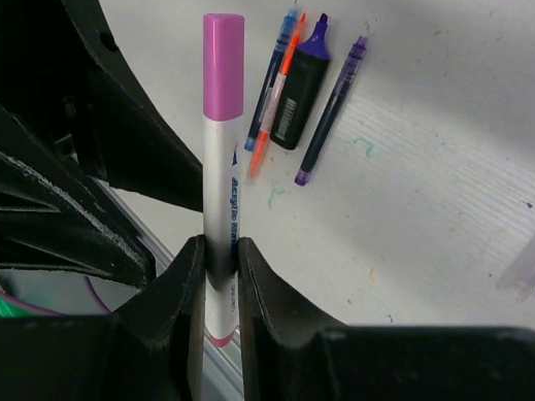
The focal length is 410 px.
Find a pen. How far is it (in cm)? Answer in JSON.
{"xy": [223, 185], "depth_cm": 13.1}
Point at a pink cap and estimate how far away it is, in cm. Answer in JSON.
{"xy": [223, 61], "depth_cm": 11.7}
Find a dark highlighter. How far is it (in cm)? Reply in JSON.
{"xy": [305, 87], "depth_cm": 28.3}
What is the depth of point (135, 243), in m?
0.123
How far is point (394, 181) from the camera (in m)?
0.268
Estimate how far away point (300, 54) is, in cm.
28.1
